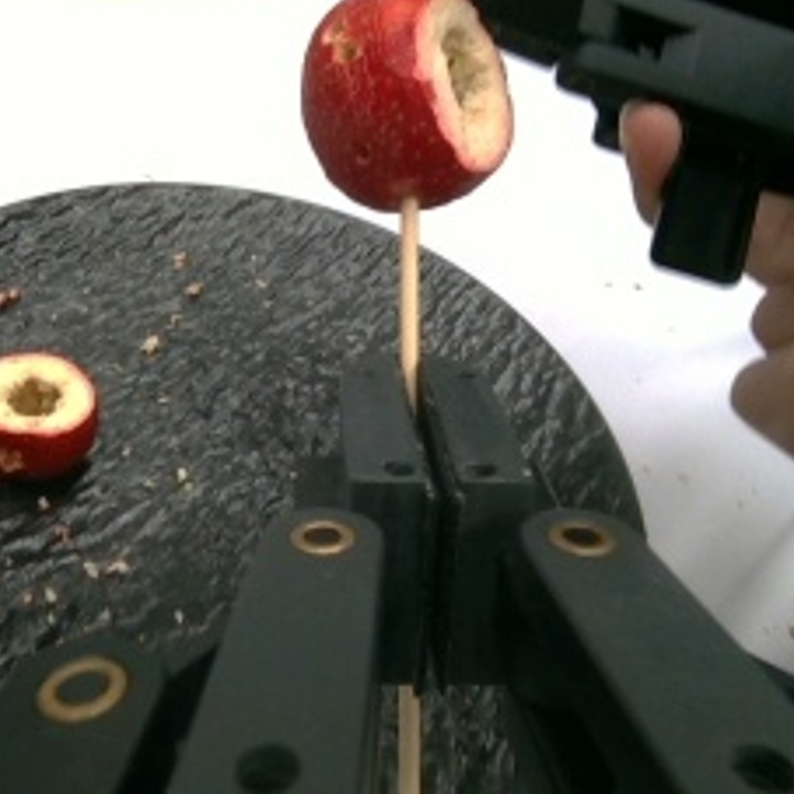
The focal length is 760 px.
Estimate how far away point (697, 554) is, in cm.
22.4
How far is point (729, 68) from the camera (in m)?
0.135
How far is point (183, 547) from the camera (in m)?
0.174
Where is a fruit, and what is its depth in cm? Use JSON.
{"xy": [33, 393], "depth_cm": 17.6}
